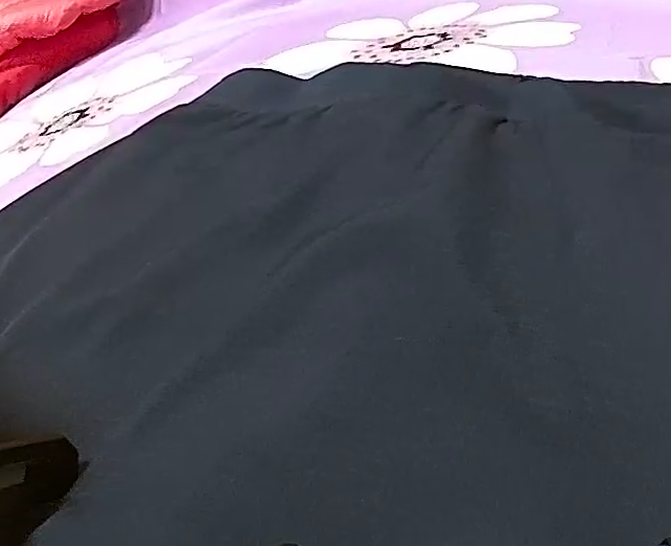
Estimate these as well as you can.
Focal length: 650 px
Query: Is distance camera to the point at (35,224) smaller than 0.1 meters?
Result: nope
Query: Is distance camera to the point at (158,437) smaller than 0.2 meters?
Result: yep
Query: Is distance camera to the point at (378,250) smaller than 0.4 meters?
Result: yep
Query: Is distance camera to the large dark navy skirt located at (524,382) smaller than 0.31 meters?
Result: yep
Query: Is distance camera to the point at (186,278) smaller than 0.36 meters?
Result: yep
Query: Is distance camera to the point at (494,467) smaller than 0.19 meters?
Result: yep
